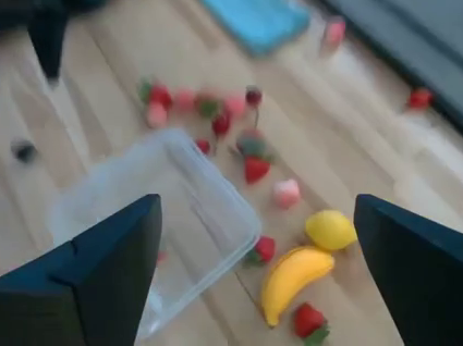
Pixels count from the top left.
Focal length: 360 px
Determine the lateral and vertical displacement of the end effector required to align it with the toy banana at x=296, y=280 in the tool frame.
5.4 centimetres to the right / 20.2 centimetres down.
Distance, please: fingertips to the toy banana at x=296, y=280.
29.2 centimetres.
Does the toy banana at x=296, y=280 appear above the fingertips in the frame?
No.
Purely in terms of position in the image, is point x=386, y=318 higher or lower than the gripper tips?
Lower.
